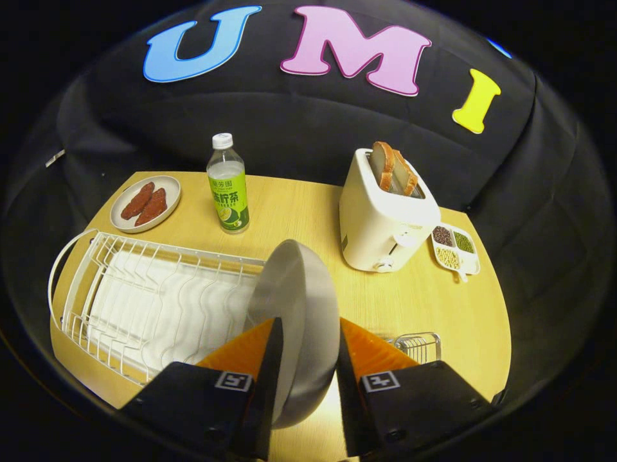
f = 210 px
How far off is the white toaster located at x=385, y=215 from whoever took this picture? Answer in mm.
Approximately 258 mm
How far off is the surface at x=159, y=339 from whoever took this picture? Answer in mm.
Approximately 213 mm
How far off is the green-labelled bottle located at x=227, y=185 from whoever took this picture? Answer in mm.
Approximately 288 mm
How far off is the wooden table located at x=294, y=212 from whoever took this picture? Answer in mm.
Approximately 441 mm
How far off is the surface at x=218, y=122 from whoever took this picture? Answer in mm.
Approximately 426 mm
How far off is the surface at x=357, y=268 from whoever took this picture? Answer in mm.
Approximately 352 mm
